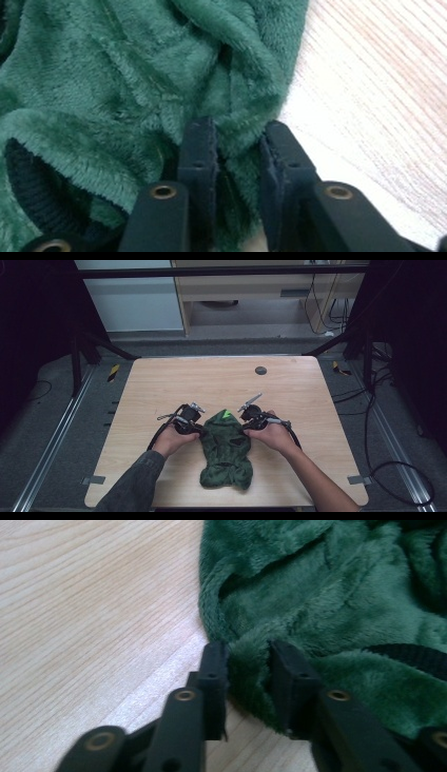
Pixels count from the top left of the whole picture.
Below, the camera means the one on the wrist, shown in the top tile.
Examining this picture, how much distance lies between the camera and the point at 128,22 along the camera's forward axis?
105mm

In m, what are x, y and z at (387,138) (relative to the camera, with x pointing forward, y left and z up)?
(0.112, -0.058, -0.004)

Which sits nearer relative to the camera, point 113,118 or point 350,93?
point 113,118

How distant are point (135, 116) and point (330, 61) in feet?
0.24

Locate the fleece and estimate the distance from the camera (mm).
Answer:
[110,57], 97 mm

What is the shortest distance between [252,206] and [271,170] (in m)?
0.02

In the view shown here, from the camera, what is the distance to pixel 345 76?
4.62 inches

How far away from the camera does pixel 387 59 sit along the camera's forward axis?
0.12 metres

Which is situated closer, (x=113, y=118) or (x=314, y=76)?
(x=113, y=118)

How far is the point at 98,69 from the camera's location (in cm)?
9.7

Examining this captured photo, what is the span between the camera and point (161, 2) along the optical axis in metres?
0.11

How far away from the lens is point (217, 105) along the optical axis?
9.9 cm

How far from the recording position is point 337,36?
12.1 centimetres

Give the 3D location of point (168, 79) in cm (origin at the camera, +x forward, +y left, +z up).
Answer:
(9.7, 1.7, 1.5)

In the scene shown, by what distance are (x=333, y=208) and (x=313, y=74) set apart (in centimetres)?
6.5

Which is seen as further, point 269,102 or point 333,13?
point 333,13

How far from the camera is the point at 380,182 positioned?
0.11 meters

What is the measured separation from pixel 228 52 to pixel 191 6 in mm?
19
